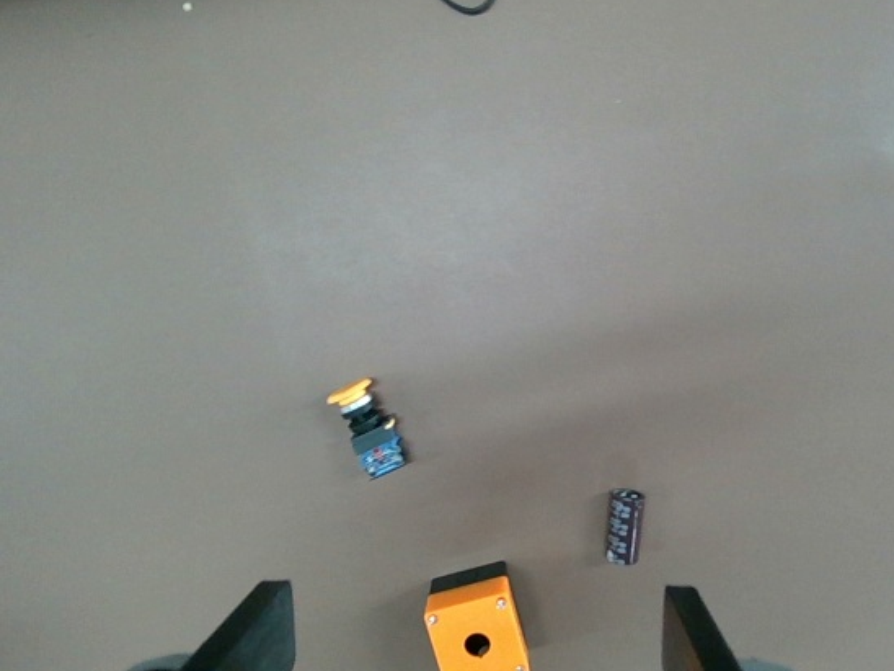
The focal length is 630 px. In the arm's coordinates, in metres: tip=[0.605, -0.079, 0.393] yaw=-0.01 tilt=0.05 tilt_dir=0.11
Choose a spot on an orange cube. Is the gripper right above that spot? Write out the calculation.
Orange cube: at (477, 635)
Spot straight below the gripper: (489, 390)
Error right in the image ≈ -0.015 m
Error up in the image ≈ -0.204 m
Image right, in the arm's axes = (cos(yaw), sin(yaw)) = (cos(-0.01), sin(-0.01)) = (1.000, -0.010)
Image up, in the arm's axes = (-sin(yaw), cos(yaw)) = (0.010, 1.000)
Move = error right * image right + error up * image up = -0.015 * (1.000, -0.010) + (-0.204) * (0.010, 1.000) = (-0.017, -0.204) m
Goal = tip + move = (0.605, -0.079) + (-0.017, -0.204) = (0.588, -0.283) m
Distance to move = sqrt((-0.017)^2 + (-0.204)^2) = 0.205 m
Lined up (within 0.02 m)? 0.205 >= 0.02, so no
